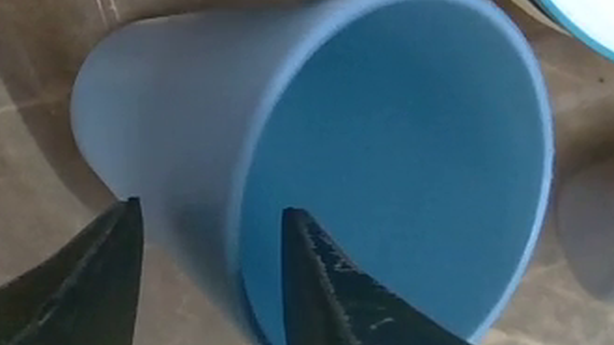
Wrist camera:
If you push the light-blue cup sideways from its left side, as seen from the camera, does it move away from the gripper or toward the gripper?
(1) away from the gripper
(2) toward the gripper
1
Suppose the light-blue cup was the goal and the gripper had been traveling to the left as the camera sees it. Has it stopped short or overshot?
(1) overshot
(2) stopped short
1
